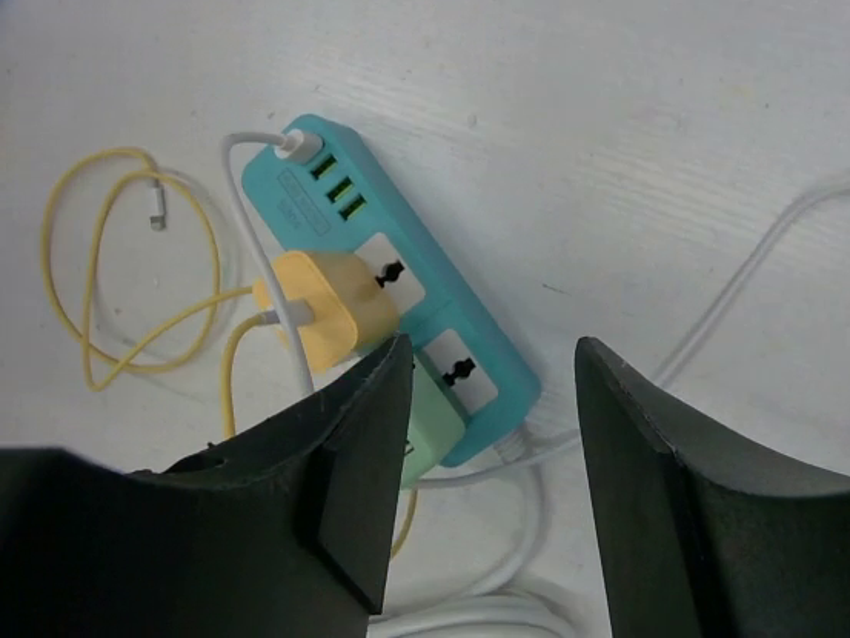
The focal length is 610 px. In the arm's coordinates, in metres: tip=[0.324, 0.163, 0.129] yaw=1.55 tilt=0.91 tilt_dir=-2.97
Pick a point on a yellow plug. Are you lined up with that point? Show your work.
Yellow plug: pixel (325, 309)
Where the gripper would land, going straight down: (557, 321)
Gap right in the image ≈ -0.071 m
Gap up in the image ≈ 0.008 m
Image right, in the arm's axes = (cos(yaw), sin(yaw)) = (cos(1.55), sin(1.55)) = (0.021, 1.000)
Image up, in the arm's axes = (-sin(yaw), cos(yaw)) = (-1.000, 0.021)
Move = gap right * image right + gap up * image up = -0.071 * (0.021, 1.000) + 0.008 * (-1.000, 0.021) = (-0.009, -0.071) m
Goal = tip + move = (0.324, 0.163) + (-0.009, -0.071) = (0.315, 0.092) m
Distance to move = sqrt((-0.009)^2 + (-0.071)^2) = 0.072 m
Lined up (within 0.02 m)? 0.072 >= 0.02, so no
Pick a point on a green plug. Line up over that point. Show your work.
Green plug: pixel (432, 435)
Where the gripper would land, going straight down: (557, 321)
Gap right in the image ≈ -0.033 m
Gap up in the image ≈ -0.035 m
Image right, in the arm's axes = (cos(yaw), sin(yaw)) = (cos(1.55), sin(1.55)) = (0.021, 1.000)
Image up, in the arm's axes = (-sin(yaw), cos(yaw)) = (-1.000, 0.021)
Move = gap right * image right + gap up * image up = -0.033 * (0.021, 1.000) + (-0.035) * (-1.000, 0.021) = (0.034, -0.034) m
Goal = tip + move = (0.324, 0.163) + (0.034, -0.034) = (0.358, 0.129) m
Distance to move = sqrt(0.034^2 + (-0.034)^2) = 0.048 m
Already lined up (within 0.02 m)? 0.048 >= 0.02, so no
